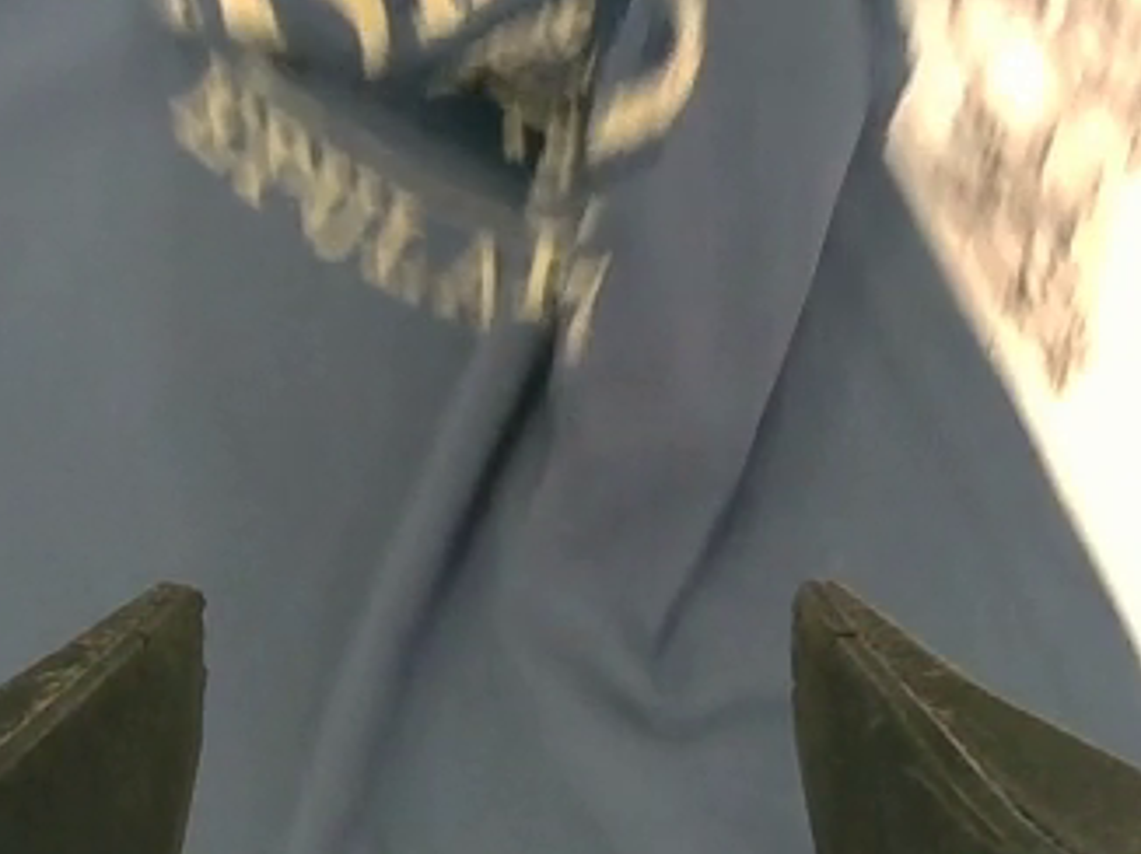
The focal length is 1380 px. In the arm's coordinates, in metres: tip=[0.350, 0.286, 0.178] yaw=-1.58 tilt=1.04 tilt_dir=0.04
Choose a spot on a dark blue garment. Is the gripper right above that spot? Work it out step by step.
Dark blue garment: at (449, 292)
Going straight down, the gripper lands at: (584, 646)
Offset right in the image: about -0.031 m
Offset up in the image: about 0.082 m
Image right, in the arm's axes = (cos(yaw), sin(yaw)) = (cos(-1.58), sin(-1.58)) = (-0.009, -1.000)
Image up, in the arm's axes = (-sin(yaw), cos(yaw)) = (1.000, -0.009)
Move = offset right * image right + offset up * image up = -0.031 * (-0.009, -1.000) + 0.082 * (1.000, -0.009) = (0.082, 0.030) m
Goal = tip + move = (0.350, 0.286) + (0.082, 0.030) = (0.432, 0.316) m
Distance to move = sqrt(0.082^2 + 0.030^2) = 0.087 m
Lined up (within 0.02 m)? 0.087 >= 0.02, so no
